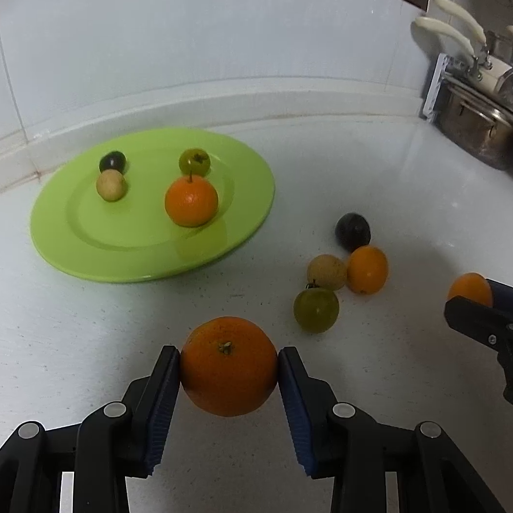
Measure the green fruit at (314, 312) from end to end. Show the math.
Actual span ≈ 2.7 cm
Endpoints: (311, 332), (320, 287)
Span in the image = √((320 − 311)² + (332 − 287)²) = 46 px
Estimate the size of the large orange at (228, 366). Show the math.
Actual span ≈ 3.5 cm
Endpoints: (180, 366), (276, 366)
Span in the image = 276 − 180 = 96 px
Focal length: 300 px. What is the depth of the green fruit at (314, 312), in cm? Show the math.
Distance = focal length × actual span ÷ span in the image = 300 × 2.7 ÷ 46 = 17.6 cm
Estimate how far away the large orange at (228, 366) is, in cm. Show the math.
Distance = focal length × actual span ÷ span in the image = 300 × 3.5 ÷ 96 = 10.9 cm
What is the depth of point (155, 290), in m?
0.196
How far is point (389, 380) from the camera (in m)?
0.157
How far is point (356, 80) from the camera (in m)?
0.387
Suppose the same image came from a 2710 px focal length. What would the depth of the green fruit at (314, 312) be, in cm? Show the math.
Distance = focal length × actual span ÷ span in the image = 2710 × 2.7 ÷ 46 = 159.1 cm
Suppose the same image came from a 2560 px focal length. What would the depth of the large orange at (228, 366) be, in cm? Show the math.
Distance = focal length × actual span ÷ span in the image = 2560 × 3.5 ÷ 96 = 93.3 cm
